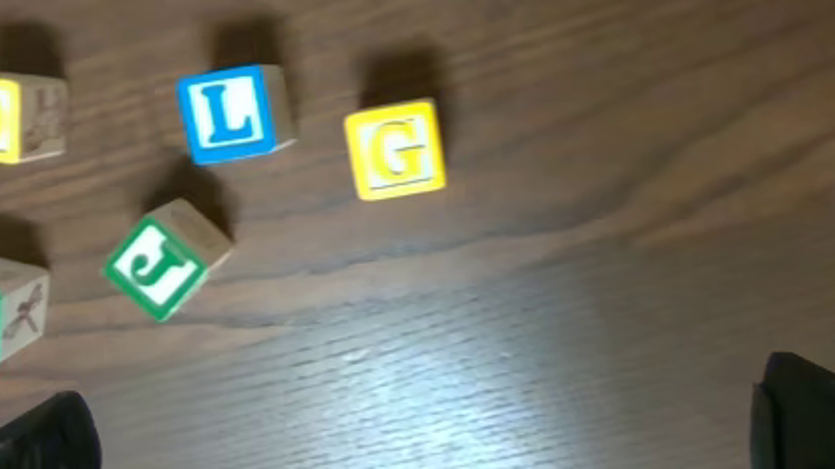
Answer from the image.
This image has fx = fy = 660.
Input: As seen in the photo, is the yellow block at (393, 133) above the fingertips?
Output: Yes.
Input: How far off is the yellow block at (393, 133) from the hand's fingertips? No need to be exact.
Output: About 14 cm.
